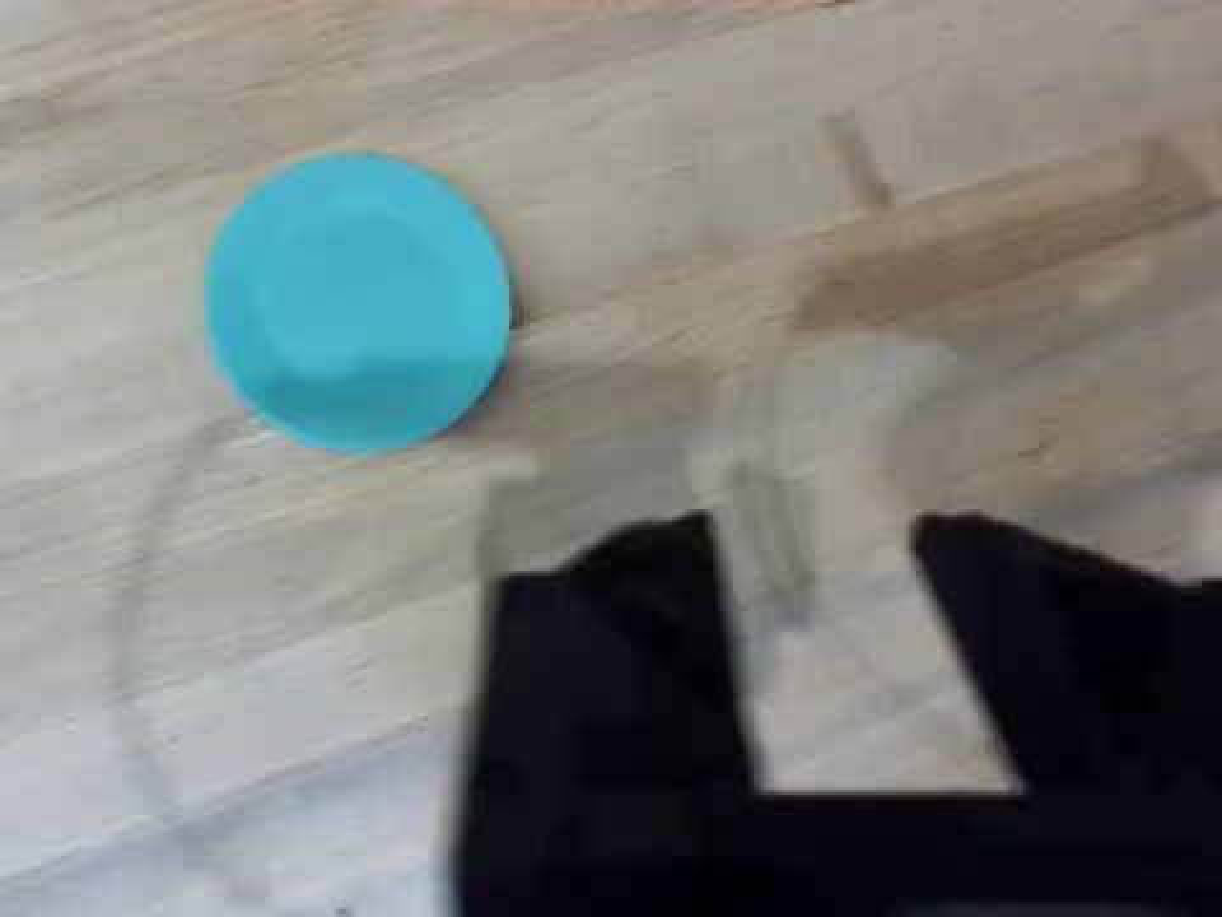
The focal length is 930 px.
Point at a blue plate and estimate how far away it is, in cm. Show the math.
Pixel: (360, 278)
Edges: (210, 303), (507, 303)
Span in pixels = 507 − 210 = 297 px
True span ≈ 11.3 cm
Depth = focal length × true span / span in pixels = 930 × 11.3 / 297 = 35.4 cm
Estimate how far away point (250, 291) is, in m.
0.36
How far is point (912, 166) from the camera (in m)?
0.40
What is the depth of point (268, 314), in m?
0.36
